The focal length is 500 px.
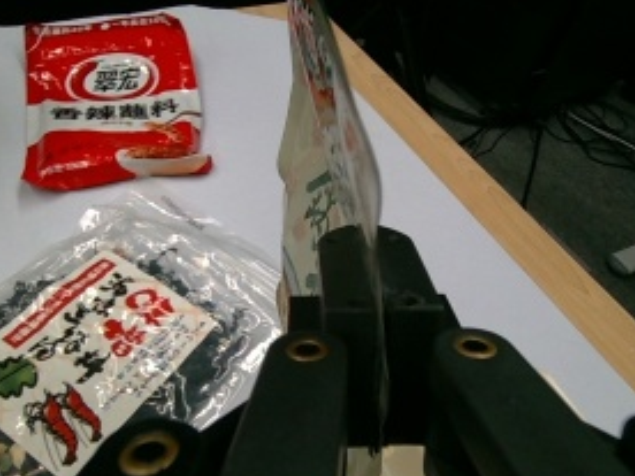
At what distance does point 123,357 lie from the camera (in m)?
0.30

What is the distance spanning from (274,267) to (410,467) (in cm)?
16.5

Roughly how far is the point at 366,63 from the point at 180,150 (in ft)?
0.98

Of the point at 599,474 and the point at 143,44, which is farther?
the point at 143,44

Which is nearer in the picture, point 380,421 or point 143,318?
point 380,421

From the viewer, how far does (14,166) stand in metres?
0.41

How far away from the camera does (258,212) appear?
41.6 cm

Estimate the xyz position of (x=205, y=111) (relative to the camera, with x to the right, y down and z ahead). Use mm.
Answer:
(-110, -125, 491)

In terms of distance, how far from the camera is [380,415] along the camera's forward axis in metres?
0.08

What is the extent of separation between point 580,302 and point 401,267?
39.0 centimetres

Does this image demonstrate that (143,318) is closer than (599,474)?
No

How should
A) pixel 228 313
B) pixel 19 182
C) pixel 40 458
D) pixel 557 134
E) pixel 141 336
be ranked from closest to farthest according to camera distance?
pixel 40 458, pixel 141 336, pixel 228 313, pixel 19 182, pixel 557 134

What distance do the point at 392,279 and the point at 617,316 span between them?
0.41 m

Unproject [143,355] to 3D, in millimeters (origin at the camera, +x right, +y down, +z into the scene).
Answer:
(-104, 70, 301)

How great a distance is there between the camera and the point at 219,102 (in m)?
0.50

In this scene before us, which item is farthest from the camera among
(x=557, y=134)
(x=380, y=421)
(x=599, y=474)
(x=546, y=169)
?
(x=557, y=134)

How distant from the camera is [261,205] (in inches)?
16.58

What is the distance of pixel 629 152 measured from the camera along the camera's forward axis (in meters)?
1.75

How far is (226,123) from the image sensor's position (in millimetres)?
484

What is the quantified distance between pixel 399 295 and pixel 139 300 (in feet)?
0.90

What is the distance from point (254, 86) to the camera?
0.53 metres

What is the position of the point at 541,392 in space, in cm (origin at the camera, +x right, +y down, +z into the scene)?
(2.8, 1.9, 6.1)
